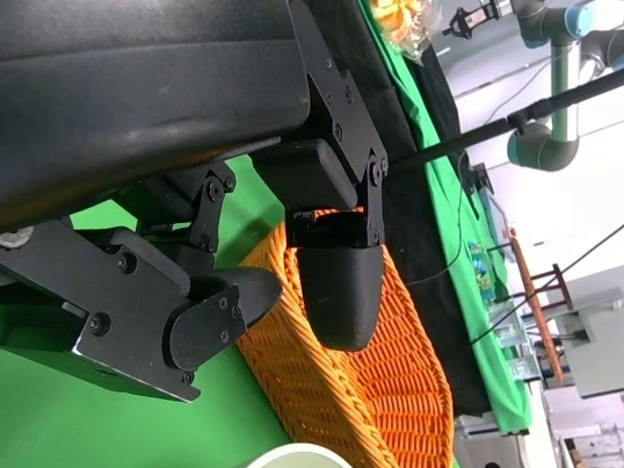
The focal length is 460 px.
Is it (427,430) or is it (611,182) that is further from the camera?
(611,182)

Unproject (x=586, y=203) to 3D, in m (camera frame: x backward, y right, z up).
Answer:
(-1.796, 1.099, 0.121)

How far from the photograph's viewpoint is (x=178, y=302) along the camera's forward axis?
0.326ft

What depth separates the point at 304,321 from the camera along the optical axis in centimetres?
28.0

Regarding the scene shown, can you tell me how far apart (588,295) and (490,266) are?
652 mm

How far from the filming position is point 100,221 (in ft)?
0.886

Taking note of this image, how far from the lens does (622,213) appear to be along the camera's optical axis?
1.769m

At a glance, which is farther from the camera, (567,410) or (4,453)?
(567,410)

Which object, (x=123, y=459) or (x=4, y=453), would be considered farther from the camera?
(x=123, y=459)

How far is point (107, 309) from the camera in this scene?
8.2 cm

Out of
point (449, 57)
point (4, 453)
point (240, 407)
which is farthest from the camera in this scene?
point (449, 57)

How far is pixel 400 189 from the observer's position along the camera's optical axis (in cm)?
84.5

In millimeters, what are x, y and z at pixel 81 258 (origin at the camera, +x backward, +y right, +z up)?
(-77, -39, -4)

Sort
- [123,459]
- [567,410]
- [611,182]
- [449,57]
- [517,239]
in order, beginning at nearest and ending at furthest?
1. [123,459]
2. [517,239]
3. [449,57]
4. [611,182]
5. [567,410]

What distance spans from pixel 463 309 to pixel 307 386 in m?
0.672

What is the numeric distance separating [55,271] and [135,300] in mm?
18

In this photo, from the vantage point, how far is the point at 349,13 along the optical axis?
0.738 m

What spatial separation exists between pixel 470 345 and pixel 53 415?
2.802 feet

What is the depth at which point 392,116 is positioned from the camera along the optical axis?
79.1 centimetres

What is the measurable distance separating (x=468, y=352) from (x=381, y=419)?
54.5 centimetres

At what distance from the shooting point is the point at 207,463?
27.8 cm

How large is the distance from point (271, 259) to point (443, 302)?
0.704 metres

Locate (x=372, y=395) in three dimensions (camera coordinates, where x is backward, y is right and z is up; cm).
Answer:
(-46.9, 6.4, -16.8)
